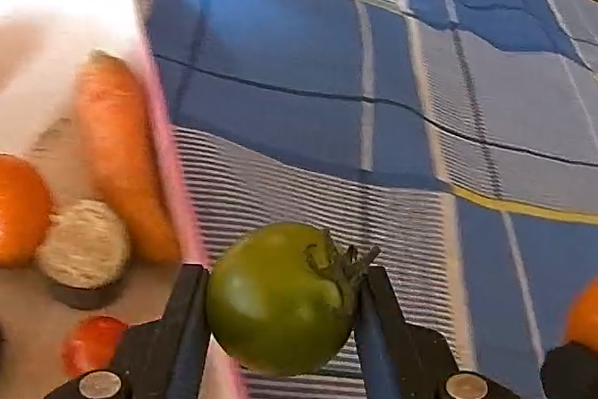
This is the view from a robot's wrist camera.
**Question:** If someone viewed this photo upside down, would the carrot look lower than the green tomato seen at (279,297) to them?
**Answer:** yes

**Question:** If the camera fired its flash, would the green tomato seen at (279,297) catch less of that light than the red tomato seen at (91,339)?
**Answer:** no

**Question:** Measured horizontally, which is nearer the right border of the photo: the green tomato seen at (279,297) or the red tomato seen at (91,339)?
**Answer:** the green tomato

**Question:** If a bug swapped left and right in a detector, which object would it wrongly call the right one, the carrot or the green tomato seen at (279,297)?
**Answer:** the carrot

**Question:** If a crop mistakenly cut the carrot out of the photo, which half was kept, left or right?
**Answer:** right

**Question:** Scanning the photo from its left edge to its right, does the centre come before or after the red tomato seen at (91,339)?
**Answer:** after

